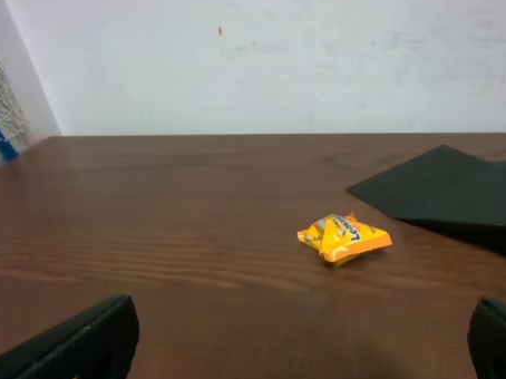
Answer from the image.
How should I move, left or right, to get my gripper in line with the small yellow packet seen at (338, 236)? Right!
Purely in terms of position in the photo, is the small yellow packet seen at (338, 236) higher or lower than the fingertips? Higher.
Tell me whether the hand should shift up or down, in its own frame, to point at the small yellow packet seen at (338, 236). Down.
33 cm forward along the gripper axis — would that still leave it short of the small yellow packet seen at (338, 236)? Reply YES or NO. NO.
